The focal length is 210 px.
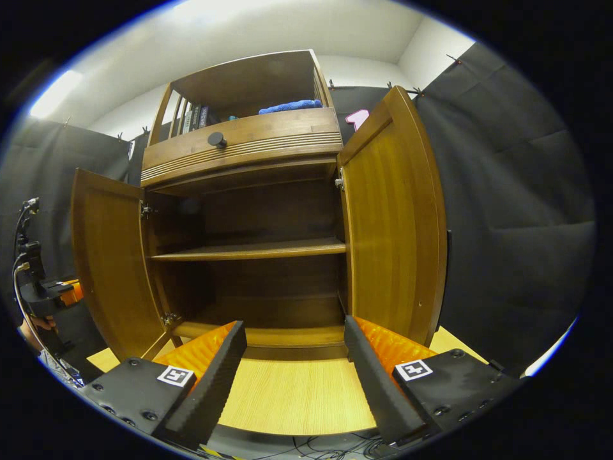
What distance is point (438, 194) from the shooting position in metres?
0.14

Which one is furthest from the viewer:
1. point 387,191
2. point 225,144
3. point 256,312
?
point 256,312

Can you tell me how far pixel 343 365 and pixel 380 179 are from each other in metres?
0.54

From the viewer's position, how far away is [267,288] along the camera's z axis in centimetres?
82.5

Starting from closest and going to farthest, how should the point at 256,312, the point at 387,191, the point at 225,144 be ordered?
1. the point at 387,191
2. the point at 225,144
3. the point at 256,312

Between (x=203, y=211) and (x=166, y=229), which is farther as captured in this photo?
(x=203, y=211)

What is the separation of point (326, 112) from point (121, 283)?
0.69 meters

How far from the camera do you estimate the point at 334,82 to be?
36.72 inches

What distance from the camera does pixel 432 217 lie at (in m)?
0.15

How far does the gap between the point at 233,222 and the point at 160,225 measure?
323mm

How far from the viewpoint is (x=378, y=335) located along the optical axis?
11.1 centimetres

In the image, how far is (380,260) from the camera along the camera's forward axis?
0.28 metres

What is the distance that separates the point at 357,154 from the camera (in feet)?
1.04

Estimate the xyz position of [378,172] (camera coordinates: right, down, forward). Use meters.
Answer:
(0.098, -0.087, 0.251)

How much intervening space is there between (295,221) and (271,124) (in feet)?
1.50

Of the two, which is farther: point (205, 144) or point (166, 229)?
point (166, 229)

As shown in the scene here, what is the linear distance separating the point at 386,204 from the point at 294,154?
0.862 ft

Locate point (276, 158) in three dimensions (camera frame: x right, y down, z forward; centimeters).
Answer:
(-6.3, -18.2, 42.4)

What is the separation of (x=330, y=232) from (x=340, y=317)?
14.93 inches

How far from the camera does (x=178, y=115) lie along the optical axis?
0.62 m

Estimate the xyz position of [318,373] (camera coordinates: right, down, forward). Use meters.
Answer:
(0.043, 0.435, 0.419)

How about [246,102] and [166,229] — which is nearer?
[166,229]

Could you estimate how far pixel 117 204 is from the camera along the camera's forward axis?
0.34m
